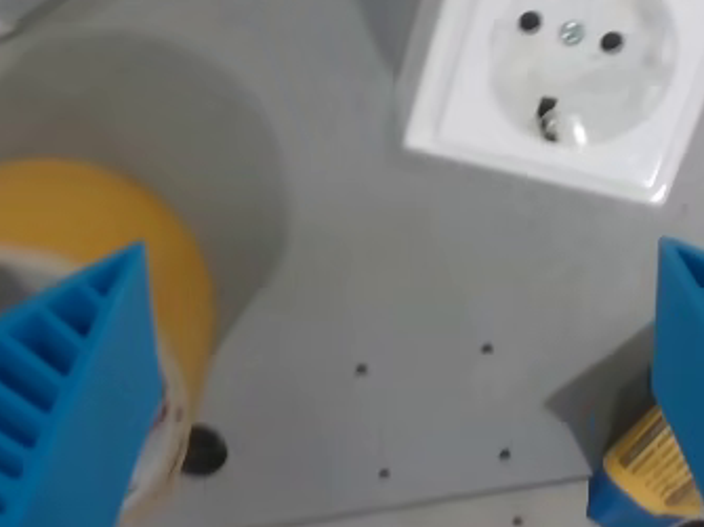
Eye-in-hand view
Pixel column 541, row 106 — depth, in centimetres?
28.6 cm.
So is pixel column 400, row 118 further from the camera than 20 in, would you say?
No.
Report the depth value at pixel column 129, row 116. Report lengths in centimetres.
32.6 cm.
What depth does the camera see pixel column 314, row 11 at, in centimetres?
31.3 cm.
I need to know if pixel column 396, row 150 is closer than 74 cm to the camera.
Yes.
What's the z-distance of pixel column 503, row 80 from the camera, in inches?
10.8 in.
